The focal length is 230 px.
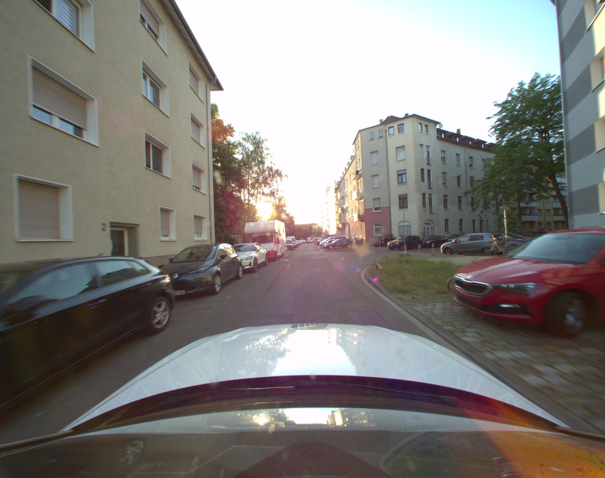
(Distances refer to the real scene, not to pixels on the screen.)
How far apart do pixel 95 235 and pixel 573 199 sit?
2203cm

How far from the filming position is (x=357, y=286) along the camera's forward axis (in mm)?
7344

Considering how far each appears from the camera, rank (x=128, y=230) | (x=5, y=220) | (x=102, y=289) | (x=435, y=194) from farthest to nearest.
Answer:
(x=435, y=194), (x=128, y=230), (x=5, y=220), (x=102, y=289)

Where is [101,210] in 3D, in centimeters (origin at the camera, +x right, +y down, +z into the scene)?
(-686, -90, 758)

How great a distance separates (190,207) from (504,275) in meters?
14.1

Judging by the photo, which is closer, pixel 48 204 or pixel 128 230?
pixel 48 204

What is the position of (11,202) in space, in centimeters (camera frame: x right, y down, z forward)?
(-688, -82, 527)

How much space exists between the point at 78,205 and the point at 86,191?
0.52 meters

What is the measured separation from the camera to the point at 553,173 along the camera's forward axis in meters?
18.6

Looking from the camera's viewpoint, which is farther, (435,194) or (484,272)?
(435,194)

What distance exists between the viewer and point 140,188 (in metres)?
9.42

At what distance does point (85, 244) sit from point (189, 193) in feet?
23.1

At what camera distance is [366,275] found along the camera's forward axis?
345 inches

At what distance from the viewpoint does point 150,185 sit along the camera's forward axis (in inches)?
395

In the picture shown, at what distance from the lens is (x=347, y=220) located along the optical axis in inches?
1976

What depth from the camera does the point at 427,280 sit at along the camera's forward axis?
6.79 meters

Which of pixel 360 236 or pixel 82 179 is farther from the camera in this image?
pixel 360 236

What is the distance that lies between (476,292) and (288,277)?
667 centimetres

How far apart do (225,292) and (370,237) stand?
96.9 ft

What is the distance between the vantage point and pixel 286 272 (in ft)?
36.5

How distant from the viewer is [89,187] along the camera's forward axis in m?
7.21

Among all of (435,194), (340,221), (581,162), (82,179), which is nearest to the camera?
(82,179)

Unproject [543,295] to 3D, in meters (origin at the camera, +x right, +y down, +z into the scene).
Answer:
(3.34, 0.81, 3.19)
